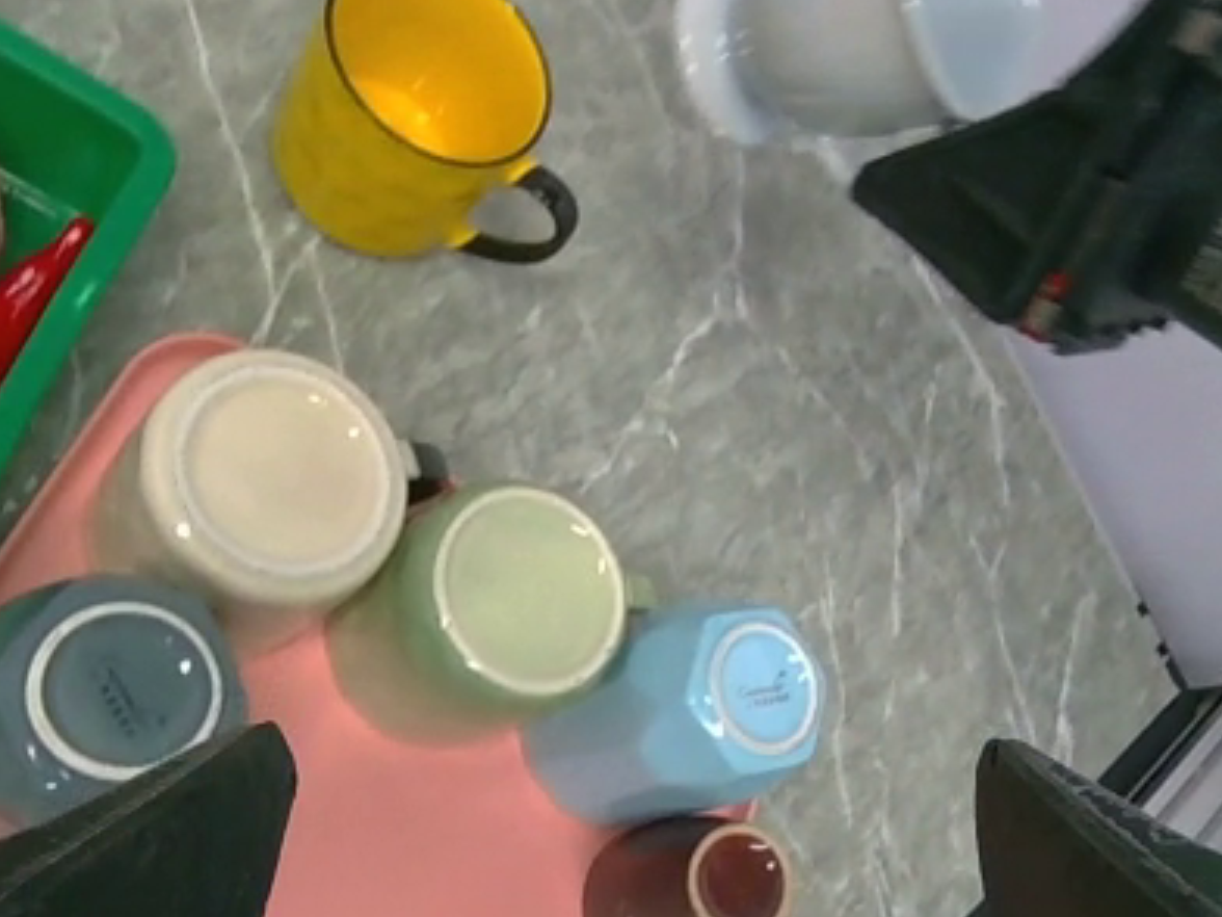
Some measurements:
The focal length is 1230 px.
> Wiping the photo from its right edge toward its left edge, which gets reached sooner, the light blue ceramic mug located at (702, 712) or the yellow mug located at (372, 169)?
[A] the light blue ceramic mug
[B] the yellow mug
[A]
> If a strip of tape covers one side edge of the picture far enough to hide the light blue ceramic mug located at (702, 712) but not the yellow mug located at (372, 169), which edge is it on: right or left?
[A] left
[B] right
[B]
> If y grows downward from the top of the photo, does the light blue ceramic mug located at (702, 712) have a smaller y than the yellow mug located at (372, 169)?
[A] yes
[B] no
[B]
